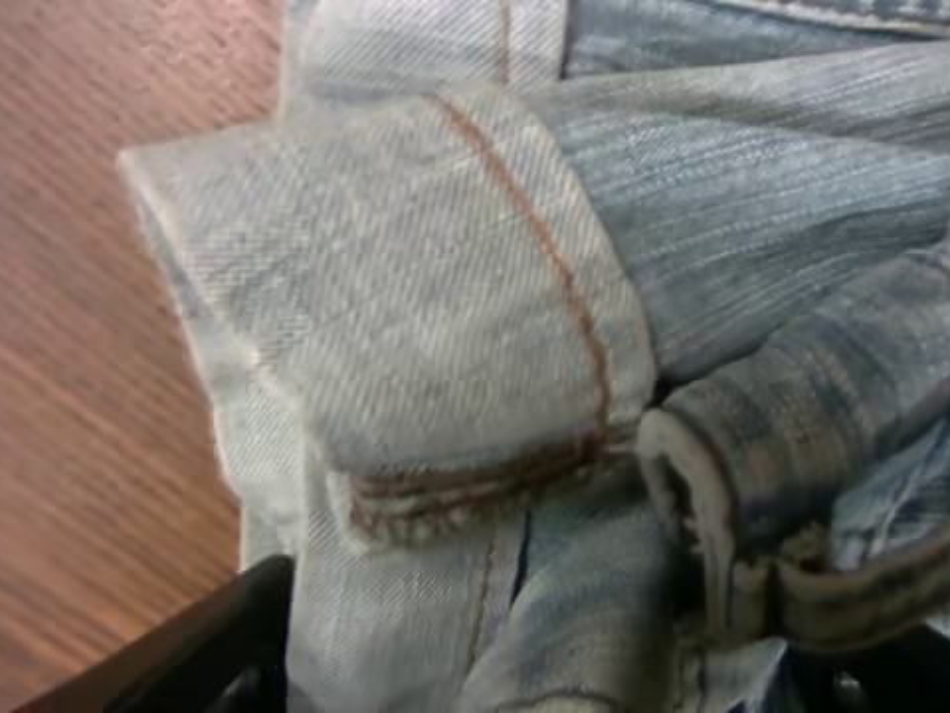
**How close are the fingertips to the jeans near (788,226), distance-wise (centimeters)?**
About 6.1 centimeters

